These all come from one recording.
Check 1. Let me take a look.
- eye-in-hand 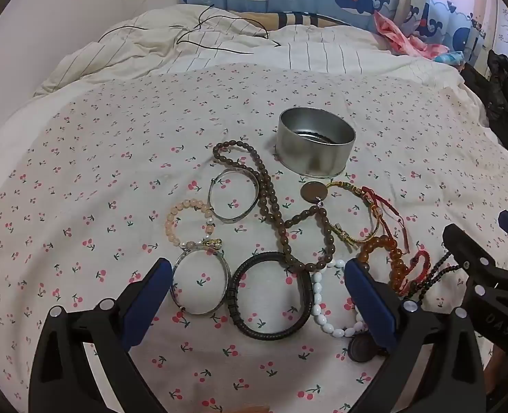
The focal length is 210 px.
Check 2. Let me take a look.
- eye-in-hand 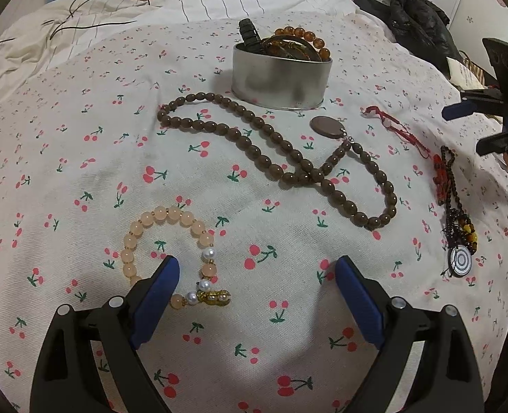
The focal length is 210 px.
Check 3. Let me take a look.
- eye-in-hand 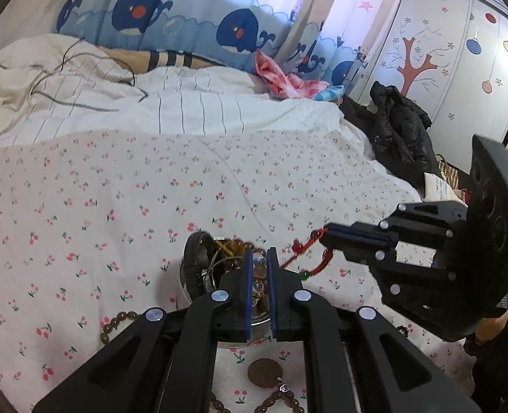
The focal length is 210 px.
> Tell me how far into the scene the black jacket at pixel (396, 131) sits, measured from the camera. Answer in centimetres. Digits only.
63.8
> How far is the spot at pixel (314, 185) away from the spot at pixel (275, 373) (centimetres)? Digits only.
30.5
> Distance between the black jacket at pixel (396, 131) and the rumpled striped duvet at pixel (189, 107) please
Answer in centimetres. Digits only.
71.9
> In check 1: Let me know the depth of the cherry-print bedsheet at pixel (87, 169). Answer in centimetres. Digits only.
21.5
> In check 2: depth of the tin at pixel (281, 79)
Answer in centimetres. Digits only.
13.3
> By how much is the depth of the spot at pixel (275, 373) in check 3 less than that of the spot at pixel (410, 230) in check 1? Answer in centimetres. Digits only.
5.0
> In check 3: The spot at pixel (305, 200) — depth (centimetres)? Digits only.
32.3
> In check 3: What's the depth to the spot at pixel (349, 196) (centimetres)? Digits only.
37.0
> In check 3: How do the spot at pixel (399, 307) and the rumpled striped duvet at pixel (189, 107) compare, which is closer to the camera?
spot at pixel (399, 307)
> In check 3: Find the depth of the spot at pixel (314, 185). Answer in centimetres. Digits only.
36.6
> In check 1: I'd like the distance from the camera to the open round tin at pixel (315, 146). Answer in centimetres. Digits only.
19.0
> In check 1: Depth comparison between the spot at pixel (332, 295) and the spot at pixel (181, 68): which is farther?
spot at pixel (181, 68)
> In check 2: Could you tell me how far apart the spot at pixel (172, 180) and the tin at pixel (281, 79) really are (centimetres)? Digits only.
10.2
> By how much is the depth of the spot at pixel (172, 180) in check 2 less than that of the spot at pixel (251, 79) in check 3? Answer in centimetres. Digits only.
58.5
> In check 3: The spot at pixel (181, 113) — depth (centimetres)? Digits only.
38.3
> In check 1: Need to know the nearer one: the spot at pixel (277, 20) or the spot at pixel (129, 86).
spot at pixel (129, 86)
